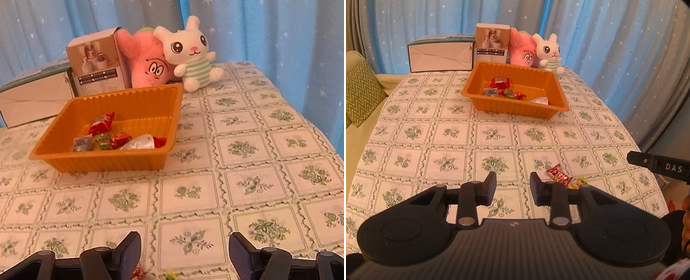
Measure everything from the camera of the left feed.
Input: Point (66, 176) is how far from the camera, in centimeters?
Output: 46.8 cm.
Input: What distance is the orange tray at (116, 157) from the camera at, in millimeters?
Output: 412 mm.
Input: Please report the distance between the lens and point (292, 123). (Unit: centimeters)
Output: 47.7 cm.
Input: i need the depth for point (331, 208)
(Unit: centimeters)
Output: 30.5 cm.
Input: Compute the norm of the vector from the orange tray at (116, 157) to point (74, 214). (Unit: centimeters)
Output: 11.4 cm.
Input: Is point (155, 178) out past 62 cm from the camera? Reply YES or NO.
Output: NO.
